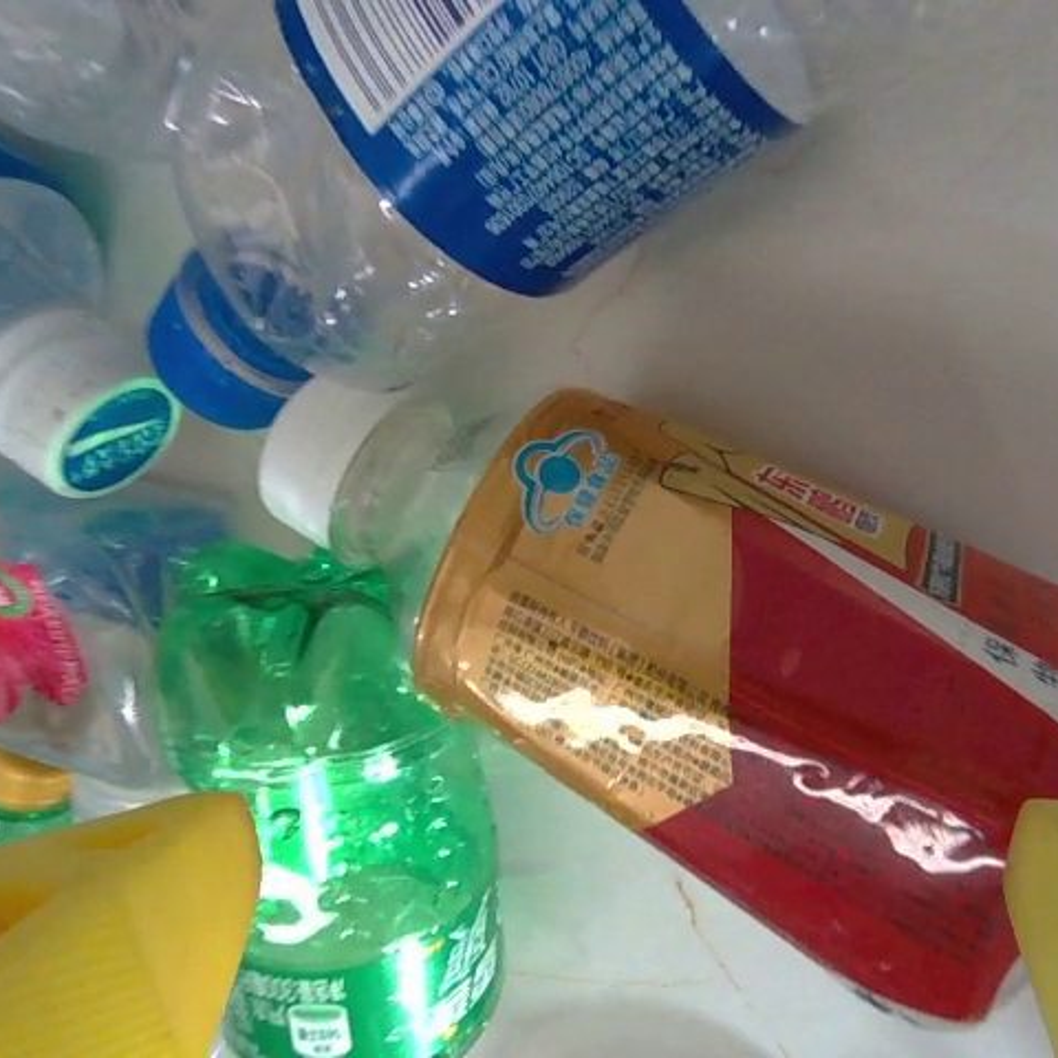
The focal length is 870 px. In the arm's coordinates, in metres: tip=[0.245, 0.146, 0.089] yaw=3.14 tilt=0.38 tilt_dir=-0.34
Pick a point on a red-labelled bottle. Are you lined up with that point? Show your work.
Red-labelled bottle: at (803, 728)
Where the gripper would land: (685, 749)
Error right in the picture ~ 0.014 m
Error up in the picture ~ 0.005 m
Picture right, in the arm's axes = (cos(yaw), sin(yaw)) = (cos(3.14), sin(3.14)) = (-1.000, 0.002)
Picture up, in the arm's axes = (-sin(yaw), cos(yaw)) = (-0.002, -1.000)
Move = error right * picture right + error up * picture up = 0.014 * (-1.000, 0.002) + 0.005 * (-0.002, -1.000) = (-0.014, -0.005) m
Target = tip + move = (0.245, 0.146) + (-0.014, -0.005) = (0.231, 0.141) m
Distance to move = sqrt((-0.014)**2 + (-0.005)**2) = 0.015 m
Lined up (within 0.02 m)? 0.015 < 0.02, so yes
